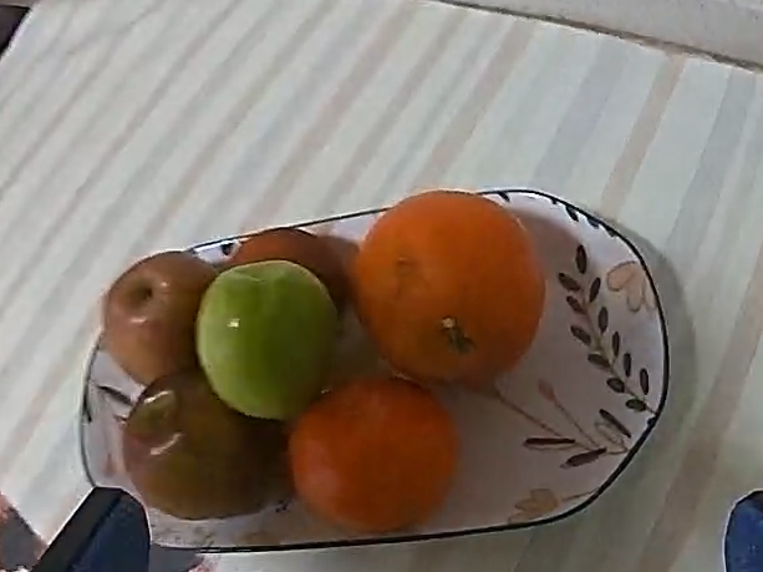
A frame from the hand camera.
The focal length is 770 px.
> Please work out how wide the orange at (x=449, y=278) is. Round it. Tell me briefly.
Looks like 7 cm.
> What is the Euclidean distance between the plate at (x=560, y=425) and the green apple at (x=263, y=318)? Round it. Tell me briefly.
It comes to 13 cm.
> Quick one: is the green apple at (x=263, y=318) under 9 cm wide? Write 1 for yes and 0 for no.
1
